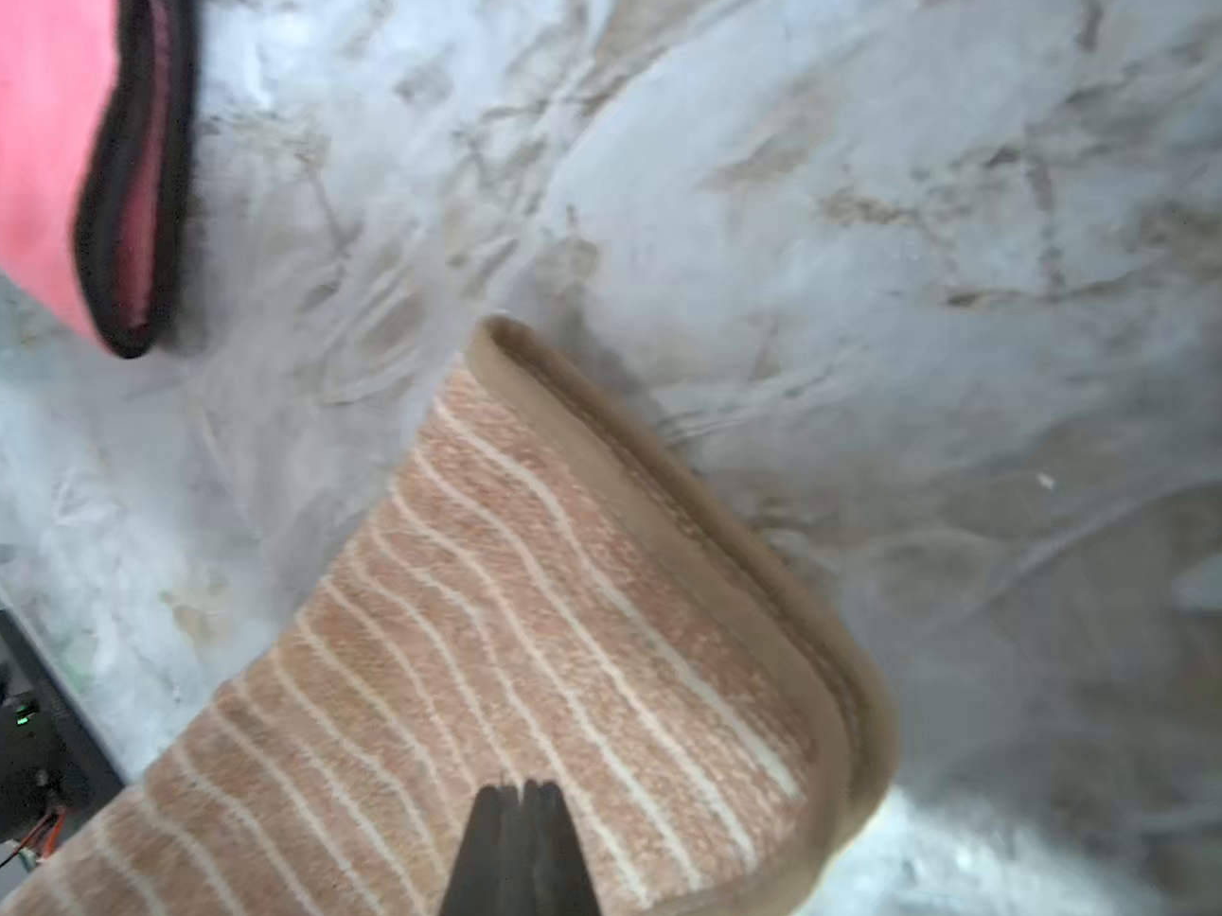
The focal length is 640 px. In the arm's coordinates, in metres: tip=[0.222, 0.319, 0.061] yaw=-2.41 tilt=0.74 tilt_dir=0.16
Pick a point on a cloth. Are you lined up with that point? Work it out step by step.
Cloth: pixel (551, 622)
Spot straight below the gripper: (642, 721)
Error right in the picture ≈ -0.021 m
Error up in the picture ≈ 0.014 m
Picture right, in the arm's axes = (cos(yaw), sin(yaw)) = (cos(-2.41), sin(-2.41)) = (-0.744, -0.668)
Picture up, in the arm's axes = (-sin(yaw), cos(yaw)) = (0.668, -0.744)
Move = error right × picture right + error up × picture up = -0.021 × (-0.744, -0.668) + 0.014 × (0.668, -0.744) = (0.025, 0.004) m
New position = tip + move = (0.222, 0.319) + (0.025, 0.004) = (0.247, 0.323) m
Distance to move = √(0.025² + 0.004²) = 0.025 m
Lined up (within 0.02 m)? 0.025 ≥ 0.02, so no
